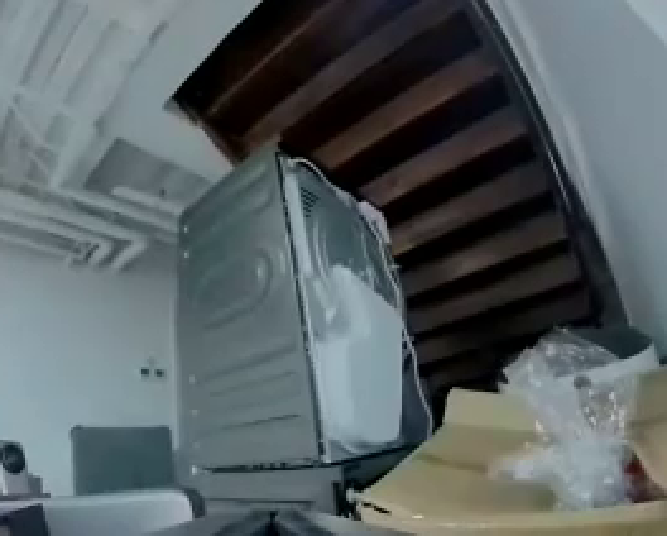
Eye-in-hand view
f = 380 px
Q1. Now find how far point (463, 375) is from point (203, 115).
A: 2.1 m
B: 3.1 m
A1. A

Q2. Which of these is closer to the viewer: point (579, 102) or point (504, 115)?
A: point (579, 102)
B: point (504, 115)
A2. A

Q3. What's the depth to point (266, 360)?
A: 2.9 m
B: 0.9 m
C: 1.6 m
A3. B

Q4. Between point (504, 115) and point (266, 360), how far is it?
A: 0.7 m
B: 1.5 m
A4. B

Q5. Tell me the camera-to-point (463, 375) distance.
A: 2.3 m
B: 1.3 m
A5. A

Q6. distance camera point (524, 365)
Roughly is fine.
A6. 0.5 m

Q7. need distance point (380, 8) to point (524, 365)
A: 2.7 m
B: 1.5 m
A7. B

